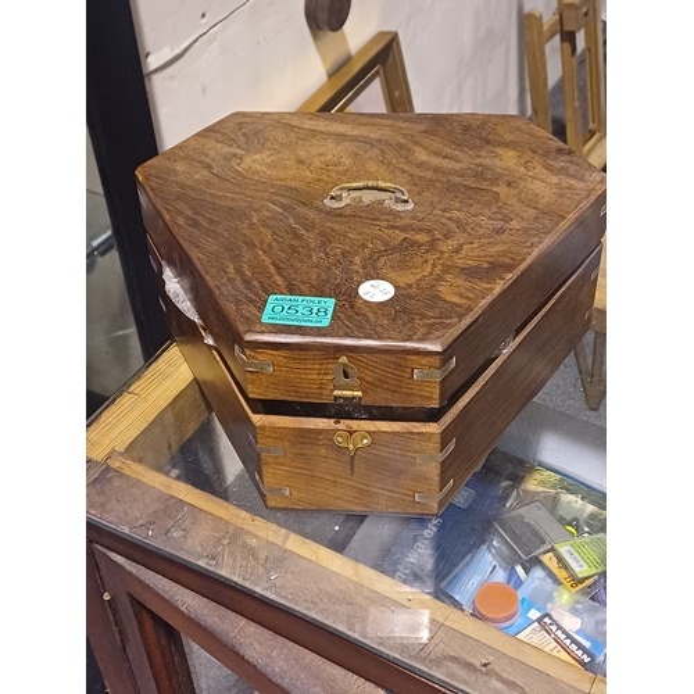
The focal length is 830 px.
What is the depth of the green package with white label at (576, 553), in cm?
73.7
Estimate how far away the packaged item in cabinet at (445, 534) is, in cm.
74.7
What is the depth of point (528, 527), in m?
0.774
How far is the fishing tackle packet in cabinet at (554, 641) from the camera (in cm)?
64.1
